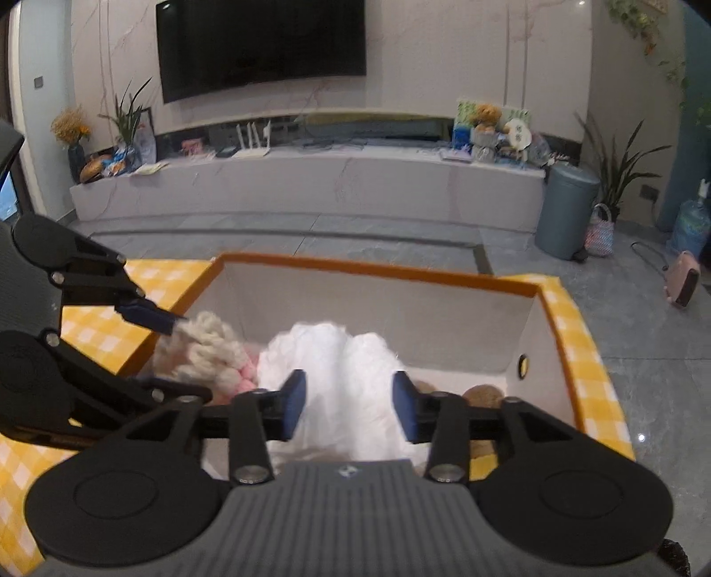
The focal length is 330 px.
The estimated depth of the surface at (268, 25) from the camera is 1.2 m.
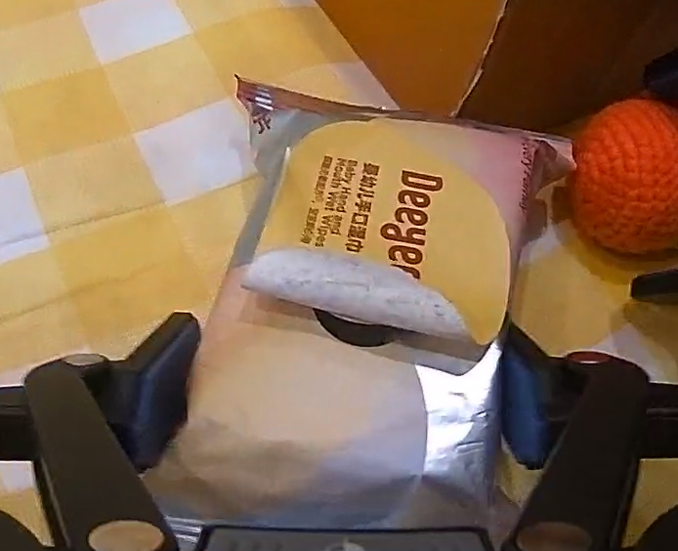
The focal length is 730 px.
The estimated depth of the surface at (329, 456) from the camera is 0.1 m.
